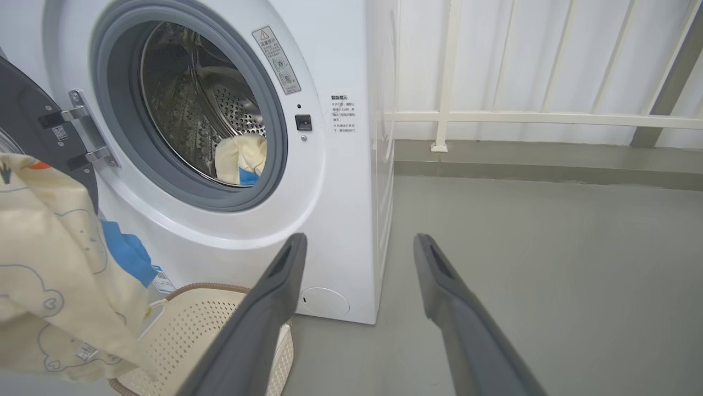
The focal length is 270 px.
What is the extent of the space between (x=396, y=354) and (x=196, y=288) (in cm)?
41.8

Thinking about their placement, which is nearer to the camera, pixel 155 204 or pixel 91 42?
pixel 91 42

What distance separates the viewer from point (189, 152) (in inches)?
22.15

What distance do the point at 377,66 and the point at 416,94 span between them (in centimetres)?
81.6

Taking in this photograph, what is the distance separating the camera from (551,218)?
860mm

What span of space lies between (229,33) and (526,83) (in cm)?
107.8

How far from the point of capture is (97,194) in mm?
448

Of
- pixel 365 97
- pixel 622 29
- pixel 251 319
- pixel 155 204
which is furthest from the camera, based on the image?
pixel 622 29

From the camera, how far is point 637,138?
3.571ft

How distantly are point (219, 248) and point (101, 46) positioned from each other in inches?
14.07

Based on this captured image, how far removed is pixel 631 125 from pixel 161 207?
61.81 inches

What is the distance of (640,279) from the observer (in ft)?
2.037

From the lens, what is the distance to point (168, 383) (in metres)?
0.501

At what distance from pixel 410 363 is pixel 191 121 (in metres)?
0.722

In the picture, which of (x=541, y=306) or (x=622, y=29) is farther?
(x=622, y=29)

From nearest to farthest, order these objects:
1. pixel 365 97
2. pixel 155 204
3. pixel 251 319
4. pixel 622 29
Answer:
1. pixel 251 319
2. pixel 365 97
3. pixel 155 204
4. pixel 622 29

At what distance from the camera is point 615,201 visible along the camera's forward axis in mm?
918

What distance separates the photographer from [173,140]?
21.33 inches

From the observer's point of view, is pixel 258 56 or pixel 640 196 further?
pixel 640 196

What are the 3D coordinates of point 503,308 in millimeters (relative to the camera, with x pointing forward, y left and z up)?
(590, -341, -249)

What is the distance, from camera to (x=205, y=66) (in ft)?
2.167

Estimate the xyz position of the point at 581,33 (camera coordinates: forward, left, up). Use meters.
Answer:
(0.876, -0.789, 0.552)

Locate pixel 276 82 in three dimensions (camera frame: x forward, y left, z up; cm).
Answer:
(33.8, 9.3, 14.3)
